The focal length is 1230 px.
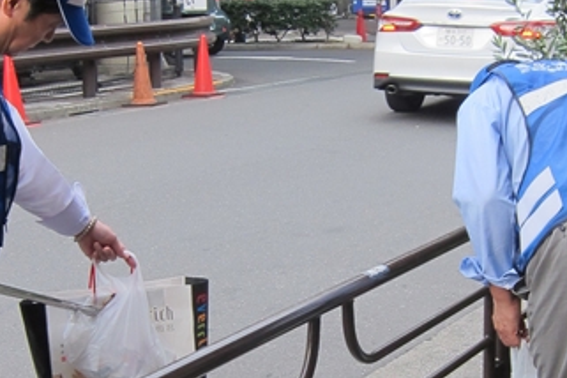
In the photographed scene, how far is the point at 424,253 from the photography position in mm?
3510

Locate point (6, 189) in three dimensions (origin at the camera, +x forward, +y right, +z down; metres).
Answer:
(3.05, -0.68, 0.00)

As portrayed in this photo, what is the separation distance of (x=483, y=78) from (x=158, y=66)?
44.5ft

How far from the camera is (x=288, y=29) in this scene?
25.5 m

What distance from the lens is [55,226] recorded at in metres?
3.56

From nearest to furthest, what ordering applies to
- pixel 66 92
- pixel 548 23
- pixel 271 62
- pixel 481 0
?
pixel 548 23 < pixel 481 0 < pixel 66 92 < pixel 271 62

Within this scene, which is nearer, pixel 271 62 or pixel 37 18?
pixel 37 18

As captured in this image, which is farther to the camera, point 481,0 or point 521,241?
point 481,0

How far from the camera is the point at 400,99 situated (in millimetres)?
13732

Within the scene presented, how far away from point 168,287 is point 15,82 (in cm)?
1061

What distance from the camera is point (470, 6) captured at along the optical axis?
12586 millimetres

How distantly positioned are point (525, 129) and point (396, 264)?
0.51 metres

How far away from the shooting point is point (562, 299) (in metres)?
3.03

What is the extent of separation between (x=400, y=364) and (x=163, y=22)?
11665 mm

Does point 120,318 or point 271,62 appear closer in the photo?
point 120,318

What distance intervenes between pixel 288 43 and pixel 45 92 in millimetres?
9801

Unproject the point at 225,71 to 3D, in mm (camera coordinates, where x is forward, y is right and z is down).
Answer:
(19227, -904, -1822)

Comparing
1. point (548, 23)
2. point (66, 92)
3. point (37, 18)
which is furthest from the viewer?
point (66, 92)

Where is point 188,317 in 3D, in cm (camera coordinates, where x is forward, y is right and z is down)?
(328, -25, 34)

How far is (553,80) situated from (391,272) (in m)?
0.66

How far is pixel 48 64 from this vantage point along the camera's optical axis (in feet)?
49.1

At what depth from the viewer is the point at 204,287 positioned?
3261mm

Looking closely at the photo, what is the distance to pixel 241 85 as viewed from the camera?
17183 mm
